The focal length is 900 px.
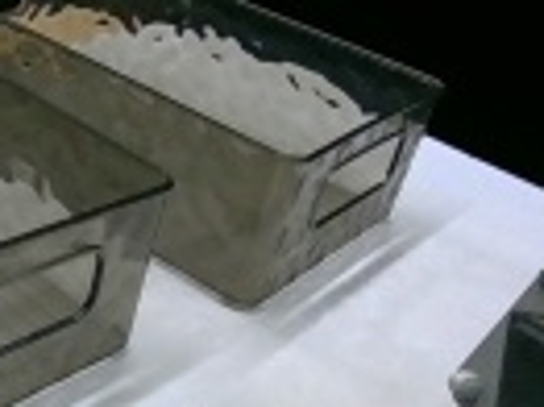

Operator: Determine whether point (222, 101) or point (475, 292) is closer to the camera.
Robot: Point (475, 292)
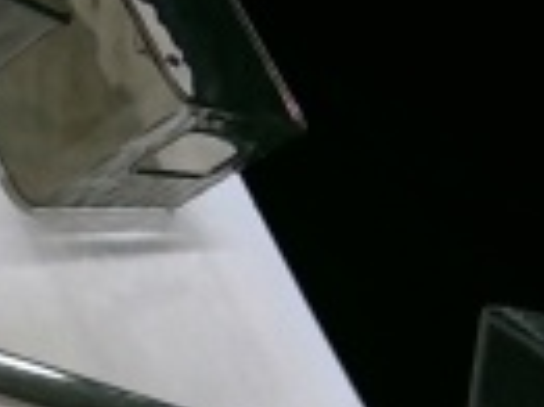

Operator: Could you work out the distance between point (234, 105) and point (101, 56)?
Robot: 15.0 cm
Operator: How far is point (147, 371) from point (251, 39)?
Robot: 18.7 cm
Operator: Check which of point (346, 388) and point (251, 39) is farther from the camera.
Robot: Point (346, 388)
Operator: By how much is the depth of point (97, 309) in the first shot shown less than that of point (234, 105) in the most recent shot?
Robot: 14.2 cm
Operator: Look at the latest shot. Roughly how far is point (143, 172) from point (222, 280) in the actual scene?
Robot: 12.5 cm
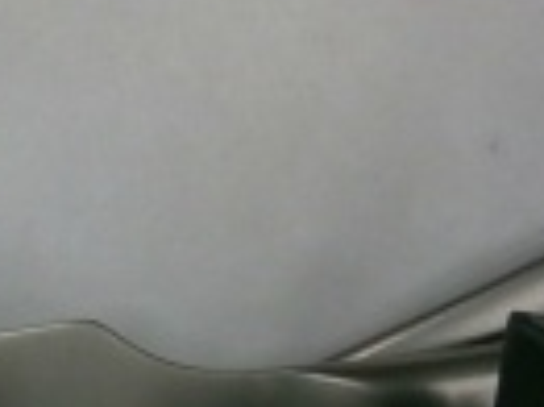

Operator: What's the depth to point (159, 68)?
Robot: 12.8 cm
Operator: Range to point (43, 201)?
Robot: 12.3 cm
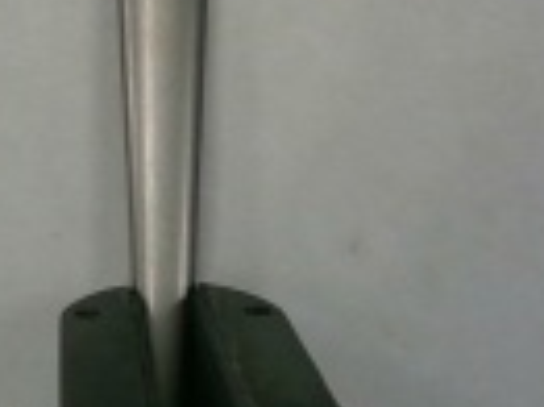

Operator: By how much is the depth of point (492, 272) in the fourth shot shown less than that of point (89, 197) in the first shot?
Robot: 23.0 cm
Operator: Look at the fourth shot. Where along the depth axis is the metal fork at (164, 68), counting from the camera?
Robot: 10.6 cm
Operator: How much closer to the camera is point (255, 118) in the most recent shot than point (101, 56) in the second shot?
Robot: 20.0 cm
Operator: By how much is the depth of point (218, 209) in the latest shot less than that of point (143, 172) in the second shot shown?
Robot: 25.5 cm
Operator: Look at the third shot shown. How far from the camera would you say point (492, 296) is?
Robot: 12.8 cm
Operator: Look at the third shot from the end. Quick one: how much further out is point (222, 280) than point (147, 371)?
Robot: 12.4 cm
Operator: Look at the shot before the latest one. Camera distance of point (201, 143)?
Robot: 12.7 cm
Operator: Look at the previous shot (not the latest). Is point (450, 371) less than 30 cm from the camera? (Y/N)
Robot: Y
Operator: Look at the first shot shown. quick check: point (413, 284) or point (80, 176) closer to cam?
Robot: Point (80, 176)
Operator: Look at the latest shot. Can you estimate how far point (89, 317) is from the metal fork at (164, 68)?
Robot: 3.1 cm
